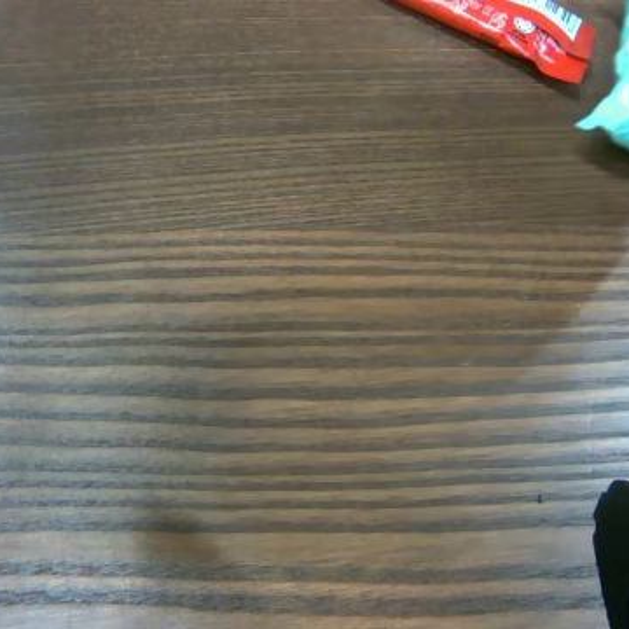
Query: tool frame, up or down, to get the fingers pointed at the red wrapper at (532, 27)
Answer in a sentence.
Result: For pointing at the red wrapper at (532, 27), the required vertical shift in the gripper frame is up.
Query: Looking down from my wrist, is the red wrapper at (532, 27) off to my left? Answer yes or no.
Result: No
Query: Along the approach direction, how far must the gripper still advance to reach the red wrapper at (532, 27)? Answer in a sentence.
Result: In the pointing direction, the distance still to close between the jaws and the red wrapper at (532, 27) is 0.160 m.
